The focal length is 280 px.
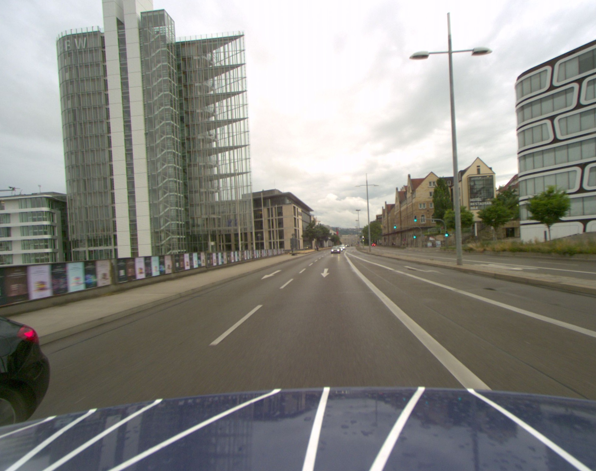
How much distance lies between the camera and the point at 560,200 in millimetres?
23043

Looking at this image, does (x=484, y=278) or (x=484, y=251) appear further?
(x=484, y=251)

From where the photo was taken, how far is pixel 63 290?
8.51 metres

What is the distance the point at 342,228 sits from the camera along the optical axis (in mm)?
70616

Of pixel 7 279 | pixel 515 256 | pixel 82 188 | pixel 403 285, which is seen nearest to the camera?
pixel 7 279

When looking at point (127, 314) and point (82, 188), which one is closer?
point (127, 314)

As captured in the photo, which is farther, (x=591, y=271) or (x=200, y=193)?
(x=200, y=193)

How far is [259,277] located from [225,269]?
549 cm

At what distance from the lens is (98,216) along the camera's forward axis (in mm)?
80310

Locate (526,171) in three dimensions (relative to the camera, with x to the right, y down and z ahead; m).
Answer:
(32.98, -9.17, 37.32)

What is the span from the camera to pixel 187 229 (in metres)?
81.3

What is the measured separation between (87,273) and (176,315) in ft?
12.5

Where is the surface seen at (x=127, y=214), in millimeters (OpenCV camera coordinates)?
(-43066, -5161, 77746)

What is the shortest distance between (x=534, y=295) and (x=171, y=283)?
1412 cm

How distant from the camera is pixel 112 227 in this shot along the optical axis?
7850 cm

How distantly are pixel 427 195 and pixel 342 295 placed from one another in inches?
2923

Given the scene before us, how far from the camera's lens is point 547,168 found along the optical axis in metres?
34.9

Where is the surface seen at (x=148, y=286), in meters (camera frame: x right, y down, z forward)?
(-6.13, 2.16, 12.37)

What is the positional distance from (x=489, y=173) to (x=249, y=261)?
64.0 metres

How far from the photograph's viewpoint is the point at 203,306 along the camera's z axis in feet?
28.2

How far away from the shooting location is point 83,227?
8121cm

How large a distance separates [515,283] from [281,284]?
9370mm

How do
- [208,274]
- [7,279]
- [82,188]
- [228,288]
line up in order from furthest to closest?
[82,188], [208,274], [228,288], [7,279]
